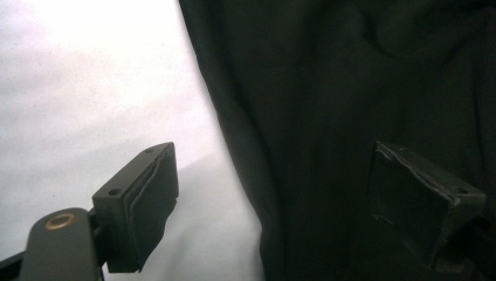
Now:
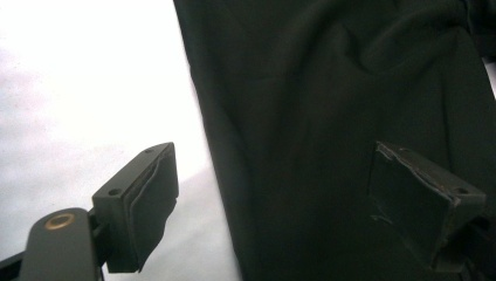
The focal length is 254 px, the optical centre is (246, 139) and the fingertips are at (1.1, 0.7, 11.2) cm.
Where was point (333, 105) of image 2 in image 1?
[352, 94]
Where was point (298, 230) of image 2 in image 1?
[320, 229]
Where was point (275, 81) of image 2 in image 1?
[287, 69]
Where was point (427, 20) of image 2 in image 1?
[449, 0]
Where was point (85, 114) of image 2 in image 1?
[88, 99]
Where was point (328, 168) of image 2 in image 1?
[349, 162]
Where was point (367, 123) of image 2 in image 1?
[389, 113]
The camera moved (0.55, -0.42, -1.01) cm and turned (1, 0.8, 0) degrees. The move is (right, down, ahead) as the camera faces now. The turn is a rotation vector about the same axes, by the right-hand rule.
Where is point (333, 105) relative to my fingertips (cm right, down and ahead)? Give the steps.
Match in image 1: (352, 94)
Lens distortion: small
Without the rotation = (352, 94) rotated by (-1, -0.8, 0) degrees = (348, 99)
Parallax in x = 348 - 333 = 15 px
Pixels from centre = 348 - 246 = 102 px
Depth = (focal length × move right - pixels from centre × move ahead) / parallax = (254 × 0.55 - 102 × (-1.01)) / 15 = (139.7 - (-103.02)) / 15 = 242.72 / 15 = 16.2 cm
Right of the camera = (x - centre x) × depth / focal length = (333 - 246) × 16.2 / 254 = 5.5 cm
Down from the camera = (y - centre y) × depth / focal length = (105 - 139) × 16.2 / 254 = -2.2 cm
Offset = (right, down, depth) - fingertips = (5.5, -2.2, 16.2) - (1.1, 0.7, 11.2) = (4.4, -2.9, 5.0) cm
Would closing now pinch that exact spot? no
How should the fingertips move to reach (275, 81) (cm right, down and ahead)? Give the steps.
Match in image 1: (287, 69)
Lens distortion: small
Without the rotation = (287, 69) rotated by (-1, -0.8, 0) degrees = (283, 74)
Parallax in x = 283 - 275 = 8 px, too small to triangulate
Depth by eye ≈ 15.7 cm
Right of the camera = (x - centre x) × depth / focal length = (275 - 246) × 15.7 / 254 = 1.8 cm
Down from the camera = (y - centre y) × depth / focal length = (81 - 139) × 15.7 / 254 = -3.6 cm
Offset = (right, down, depth) - fingertips = (1.8, -3.6, 15.7) - (1.1, 0.7, 11.2) = (0.7, -4.3, 4.5) cm
Would closing now pinch that exact spot? no
